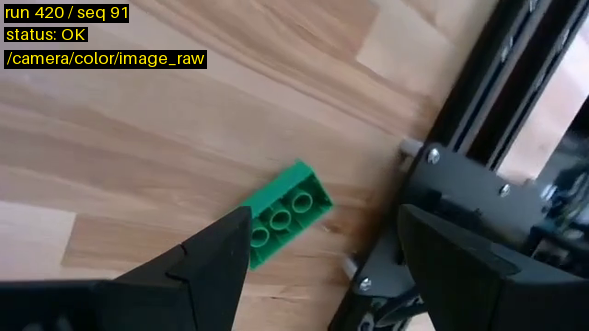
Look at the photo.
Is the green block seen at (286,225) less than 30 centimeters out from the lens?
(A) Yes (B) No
A
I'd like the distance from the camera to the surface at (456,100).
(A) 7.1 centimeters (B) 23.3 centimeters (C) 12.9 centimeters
B
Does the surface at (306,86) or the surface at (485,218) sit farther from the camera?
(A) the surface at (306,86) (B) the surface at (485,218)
B
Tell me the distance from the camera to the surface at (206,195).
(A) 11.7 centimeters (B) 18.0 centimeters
B
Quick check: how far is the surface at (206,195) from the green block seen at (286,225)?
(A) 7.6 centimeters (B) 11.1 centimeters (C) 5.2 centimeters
C
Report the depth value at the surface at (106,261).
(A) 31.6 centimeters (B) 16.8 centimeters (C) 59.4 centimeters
B
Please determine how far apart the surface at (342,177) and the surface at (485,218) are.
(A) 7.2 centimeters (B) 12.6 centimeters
B
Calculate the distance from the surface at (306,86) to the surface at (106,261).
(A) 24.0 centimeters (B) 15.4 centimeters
B
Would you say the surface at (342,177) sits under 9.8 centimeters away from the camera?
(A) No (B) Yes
A
